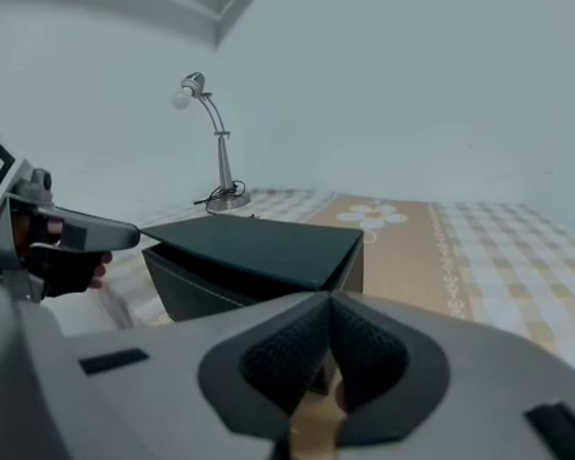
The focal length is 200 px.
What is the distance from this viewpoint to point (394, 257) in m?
0.31

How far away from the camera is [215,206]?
673 mm

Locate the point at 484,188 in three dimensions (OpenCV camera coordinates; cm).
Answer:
(59.3, -10.2, 44.0)

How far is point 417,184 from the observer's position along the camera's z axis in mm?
548

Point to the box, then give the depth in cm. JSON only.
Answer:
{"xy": [260, 245], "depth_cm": 15.8}

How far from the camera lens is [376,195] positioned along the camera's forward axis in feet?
2.07

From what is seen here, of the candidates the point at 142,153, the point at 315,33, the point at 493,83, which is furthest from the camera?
the point at 142,153

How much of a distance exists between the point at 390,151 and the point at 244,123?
60.8 centimetres

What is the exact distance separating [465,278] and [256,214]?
514 millimetres

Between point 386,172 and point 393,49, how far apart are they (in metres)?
0.40

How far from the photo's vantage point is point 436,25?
0.31 meters

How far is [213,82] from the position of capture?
79.0 centimetres

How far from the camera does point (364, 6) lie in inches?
15.36

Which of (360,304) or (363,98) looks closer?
(360,304)

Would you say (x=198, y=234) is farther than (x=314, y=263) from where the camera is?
Yes

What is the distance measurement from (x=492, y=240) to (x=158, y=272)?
51.9cm

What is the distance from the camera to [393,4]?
0.34 m

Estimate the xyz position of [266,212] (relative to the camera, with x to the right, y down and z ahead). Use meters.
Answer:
(-0.062, -0.049, 0.602)
